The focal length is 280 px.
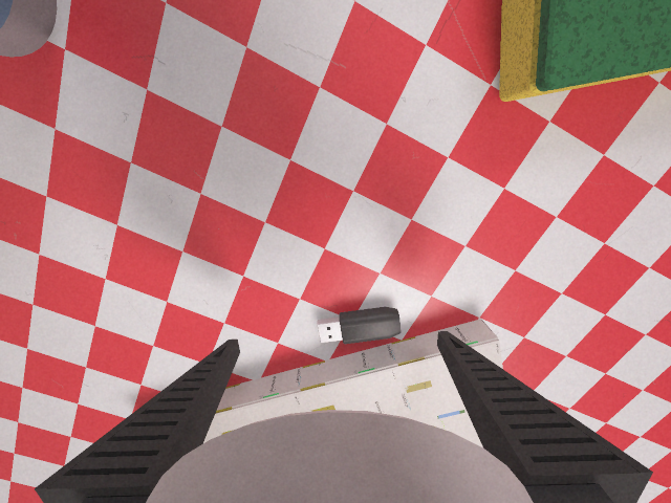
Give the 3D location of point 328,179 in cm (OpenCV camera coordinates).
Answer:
(-0.3, -3.3, 12.6)

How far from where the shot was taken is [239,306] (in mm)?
148

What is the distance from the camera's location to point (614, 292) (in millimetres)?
149

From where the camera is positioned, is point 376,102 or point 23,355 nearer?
point 376,102

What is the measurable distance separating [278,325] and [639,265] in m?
0.192

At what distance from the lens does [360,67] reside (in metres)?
0.111

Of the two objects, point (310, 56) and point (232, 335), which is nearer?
point (310, 56)

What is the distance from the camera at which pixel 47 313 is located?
0.148m

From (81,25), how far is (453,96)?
0.482 ft

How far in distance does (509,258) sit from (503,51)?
3.55 inches

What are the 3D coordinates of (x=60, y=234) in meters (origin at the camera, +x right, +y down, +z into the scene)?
(-0.132, -0.008, 0.133)

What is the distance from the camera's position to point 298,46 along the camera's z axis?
108 mm

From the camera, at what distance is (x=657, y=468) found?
200 mm

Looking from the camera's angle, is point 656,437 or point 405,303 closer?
point 405,303

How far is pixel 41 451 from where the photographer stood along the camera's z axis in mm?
184

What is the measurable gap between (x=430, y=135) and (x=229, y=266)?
113 millimetres

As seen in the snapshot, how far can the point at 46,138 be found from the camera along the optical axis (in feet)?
0.387
